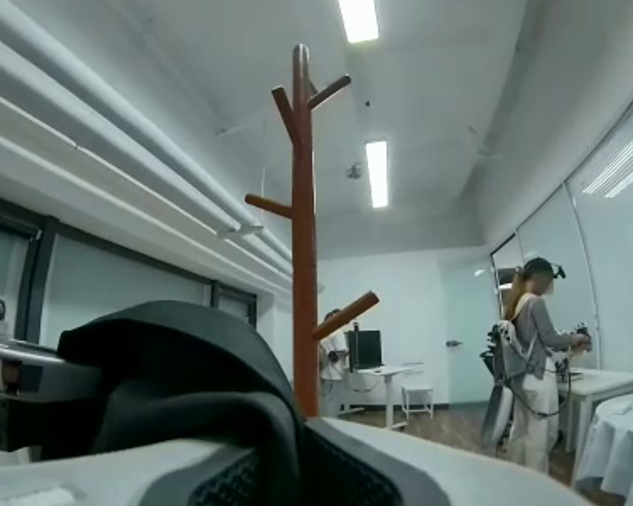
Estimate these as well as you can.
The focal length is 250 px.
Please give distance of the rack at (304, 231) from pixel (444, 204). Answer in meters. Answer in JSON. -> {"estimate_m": 4.91}
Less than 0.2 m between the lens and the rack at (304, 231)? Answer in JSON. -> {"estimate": false}
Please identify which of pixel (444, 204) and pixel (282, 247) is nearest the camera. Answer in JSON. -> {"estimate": "pixel (282, 247)"}
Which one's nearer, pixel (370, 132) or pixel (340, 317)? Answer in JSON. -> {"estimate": "pixel (340, 317)"}
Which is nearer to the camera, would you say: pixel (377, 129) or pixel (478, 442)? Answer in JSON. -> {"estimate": "pixel (478, 442)"}
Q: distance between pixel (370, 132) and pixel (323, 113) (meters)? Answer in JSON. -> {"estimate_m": 0.67}
